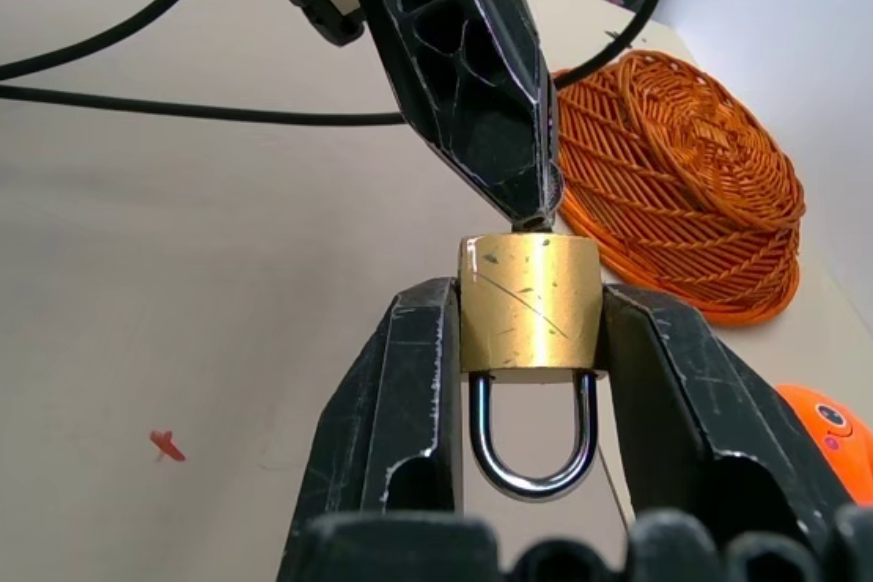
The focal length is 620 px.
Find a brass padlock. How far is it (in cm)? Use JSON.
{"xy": [532, 296], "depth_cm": 10.1}
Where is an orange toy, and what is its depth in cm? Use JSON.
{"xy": [847, 442], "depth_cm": 39.0}
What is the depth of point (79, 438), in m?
0.218
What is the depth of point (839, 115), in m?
0.663
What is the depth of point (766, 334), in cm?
50.5
